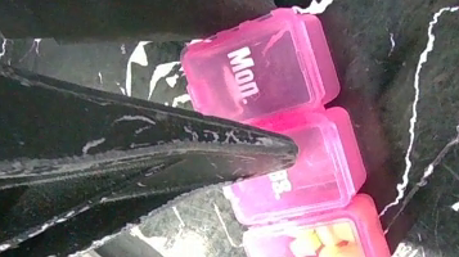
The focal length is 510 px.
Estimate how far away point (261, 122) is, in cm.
14.3
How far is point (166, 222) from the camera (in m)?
0.196
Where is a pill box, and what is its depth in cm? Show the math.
Position in the image: (265, 67)
Edges: (243, 24), (272, 114)
Size in the image = √((272 − 243)² + (114 − 24)²) = 95 px
True size ≈ 2.5 cm
Depth = focal length × true size / size in the image = 510 × 2.5 / 95 = 13.4 cm
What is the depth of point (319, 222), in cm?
14.5
